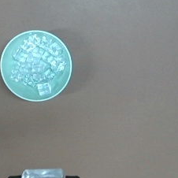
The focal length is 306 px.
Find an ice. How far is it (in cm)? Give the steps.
Position in the image: (37, 64)
Edge pixels: (25, 85), (51, 39)
Apparent size = sqrt((51 - 25)^2 + (85 - 39)^2) = 53 px
Real size ≈ 10.3 cm
Depth = focal length * real size / apparent size = 306 * 10.3 / 53 = 59.5 cm
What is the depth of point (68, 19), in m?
0.601
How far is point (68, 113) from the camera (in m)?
0.635
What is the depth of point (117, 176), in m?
0.660
